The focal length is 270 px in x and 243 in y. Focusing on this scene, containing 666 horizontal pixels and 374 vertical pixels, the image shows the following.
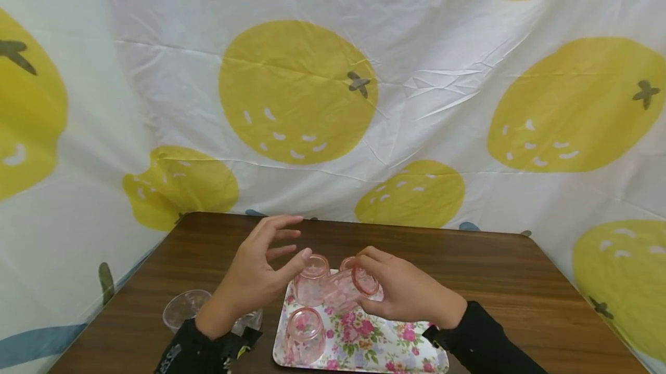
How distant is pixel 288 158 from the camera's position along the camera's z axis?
2.114 feet

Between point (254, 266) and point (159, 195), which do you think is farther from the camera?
point (159, 195)

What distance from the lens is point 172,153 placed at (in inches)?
23.38

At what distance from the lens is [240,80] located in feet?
1.766

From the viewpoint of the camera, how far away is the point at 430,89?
537mm

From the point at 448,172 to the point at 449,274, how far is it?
27.2cm

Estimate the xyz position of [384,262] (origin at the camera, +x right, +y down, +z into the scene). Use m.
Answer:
(0.069, 0.121, 0.391)

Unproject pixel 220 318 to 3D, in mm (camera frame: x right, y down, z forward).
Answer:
(-130, 160, 297)

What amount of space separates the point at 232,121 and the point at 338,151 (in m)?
0.246

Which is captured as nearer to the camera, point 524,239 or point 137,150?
point 137,150

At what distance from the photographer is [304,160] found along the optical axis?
0.651 metres

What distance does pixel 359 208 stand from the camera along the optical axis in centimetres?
74.6

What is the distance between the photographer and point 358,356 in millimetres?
459

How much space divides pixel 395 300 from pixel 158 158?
0.579 metres

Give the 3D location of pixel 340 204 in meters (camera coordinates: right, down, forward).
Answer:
(0.009, 0.051, 0.735)

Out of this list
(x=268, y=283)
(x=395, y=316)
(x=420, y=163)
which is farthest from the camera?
(x=420, y=163)

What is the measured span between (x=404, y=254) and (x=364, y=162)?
10.48 inches

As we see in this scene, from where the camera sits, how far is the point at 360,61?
498 mm

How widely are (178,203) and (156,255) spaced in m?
0.151

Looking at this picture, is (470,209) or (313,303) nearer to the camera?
(313,303)

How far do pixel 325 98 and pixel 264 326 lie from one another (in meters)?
0.498

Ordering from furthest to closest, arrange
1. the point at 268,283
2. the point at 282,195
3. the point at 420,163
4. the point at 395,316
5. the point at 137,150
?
the point at 282,195
the point at 420,163
the point at 137,150
the point at 395,316
the point at 268,283

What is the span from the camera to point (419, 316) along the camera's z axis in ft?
1.130
